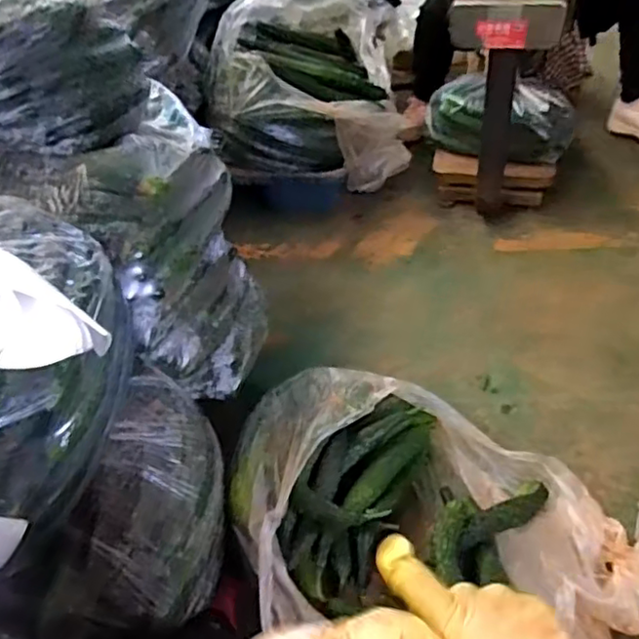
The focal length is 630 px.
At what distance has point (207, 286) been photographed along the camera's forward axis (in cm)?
97.5

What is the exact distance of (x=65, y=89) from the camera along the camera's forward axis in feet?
2.645

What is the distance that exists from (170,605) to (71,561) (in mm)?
118

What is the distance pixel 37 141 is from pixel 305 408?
502mm

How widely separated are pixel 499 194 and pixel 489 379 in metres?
0.523

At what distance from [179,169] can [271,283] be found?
0.629 m

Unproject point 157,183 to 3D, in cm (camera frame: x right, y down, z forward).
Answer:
(-21.4, -17.9, 83.9)

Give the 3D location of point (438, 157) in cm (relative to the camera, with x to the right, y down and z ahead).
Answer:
(30.7, -41.7, 163.1)

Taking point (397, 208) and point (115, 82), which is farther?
point (397, 208)

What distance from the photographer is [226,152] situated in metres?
1.442

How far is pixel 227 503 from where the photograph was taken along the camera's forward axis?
2.786ft

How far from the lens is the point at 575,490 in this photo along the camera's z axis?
36.42 inches

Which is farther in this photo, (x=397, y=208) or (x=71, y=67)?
(x=397, y=208)

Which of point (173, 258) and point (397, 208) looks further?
point (397, 208)

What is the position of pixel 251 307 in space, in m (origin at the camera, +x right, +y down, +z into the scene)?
(-0.115, -0.020, 1.065)

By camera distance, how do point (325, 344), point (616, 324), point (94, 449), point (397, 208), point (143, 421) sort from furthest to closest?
point (397, 208), point (325, 344), point (616, 324), point (143, 421), point (94, 449)

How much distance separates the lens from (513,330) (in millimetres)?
1239

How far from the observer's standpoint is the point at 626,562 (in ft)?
2.878

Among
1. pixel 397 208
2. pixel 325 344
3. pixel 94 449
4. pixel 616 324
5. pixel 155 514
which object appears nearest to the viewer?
pixel 94 449

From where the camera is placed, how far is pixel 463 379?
1200 millimetres

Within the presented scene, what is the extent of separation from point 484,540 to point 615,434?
35.9 centimetres

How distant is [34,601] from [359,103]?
48.54 inches

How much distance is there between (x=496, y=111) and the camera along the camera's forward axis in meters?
1.351
